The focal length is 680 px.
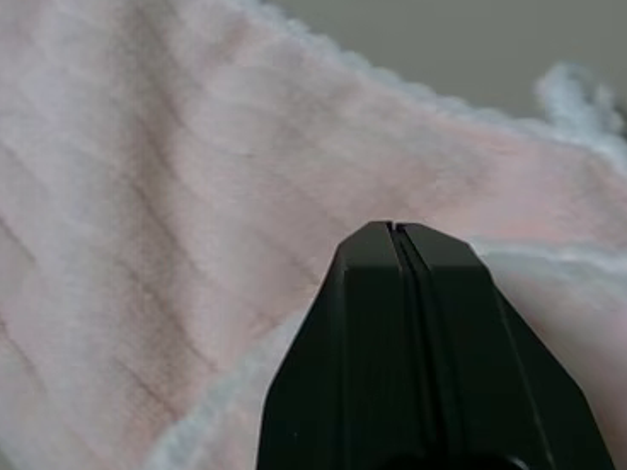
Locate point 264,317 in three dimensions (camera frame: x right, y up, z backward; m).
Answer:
(-0.008, -0.014, -0.115)

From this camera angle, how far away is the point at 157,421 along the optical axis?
0.11 meters

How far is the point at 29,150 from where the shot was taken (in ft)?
0.48

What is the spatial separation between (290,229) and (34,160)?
0.06 metres

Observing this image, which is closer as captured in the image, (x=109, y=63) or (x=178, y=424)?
(x=178, y=424)

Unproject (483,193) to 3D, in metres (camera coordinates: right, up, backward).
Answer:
(0.033, 0.008, -0.132)

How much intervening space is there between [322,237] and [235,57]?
7.5cm

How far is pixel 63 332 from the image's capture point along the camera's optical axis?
4.67 inches

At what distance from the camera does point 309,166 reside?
0.441 feet

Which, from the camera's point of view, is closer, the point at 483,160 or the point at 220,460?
the point at 220,460

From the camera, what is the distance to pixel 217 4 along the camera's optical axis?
0.593ft

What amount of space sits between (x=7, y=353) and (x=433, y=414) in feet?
0.29

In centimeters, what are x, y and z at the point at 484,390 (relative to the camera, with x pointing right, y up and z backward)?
(1.6, -1.4, -6.4)

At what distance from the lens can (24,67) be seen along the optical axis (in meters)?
0.16

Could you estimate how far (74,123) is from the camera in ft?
0.48

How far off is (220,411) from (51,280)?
1.87 inches

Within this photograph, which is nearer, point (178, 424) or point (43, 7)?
point (178, 424)

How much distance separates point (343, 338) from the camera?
6.9 cm

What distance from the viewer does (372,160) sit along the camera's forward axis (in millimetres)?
134

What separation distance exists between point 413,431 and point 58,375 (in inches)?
2.96
